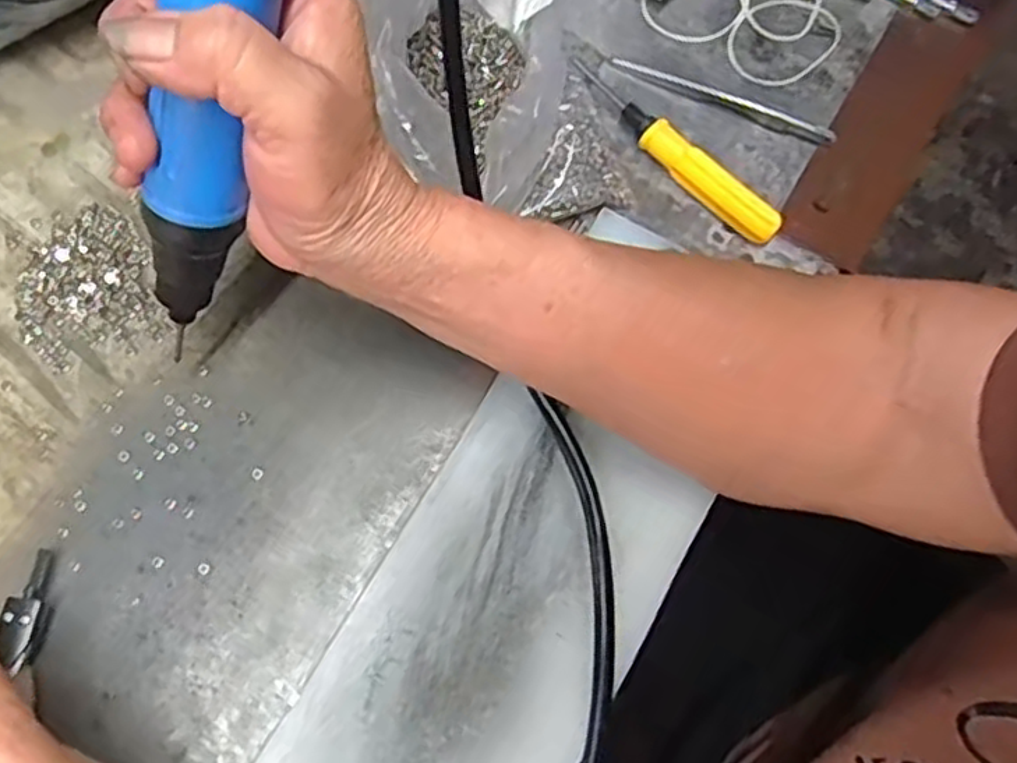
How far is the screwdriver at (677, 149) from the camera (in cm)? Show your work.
Edges: (570, 61), (779, 232)
Real size parallel to the image plane ≈ 11.7 cm
Size in pixels = √((779 − 570)² + (232 − 61)²) = 270 px
Focal length ≈ 840 px
Depth = focal length × real size / size in pixels = 840 × 11.7 / 270 = 36.4 cm
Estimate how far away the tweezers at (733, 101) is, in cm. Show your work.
Edges: (610, 59), (833, 141)
Real size parallel to the image plane ≈ 10.8 cm
Size in pixels = √((833 − 610)² + (141 − 59)²) = 238 px
Depth = focal length × real size / size in pixels = 840 × 10.8 / 238 = 38.1 cm
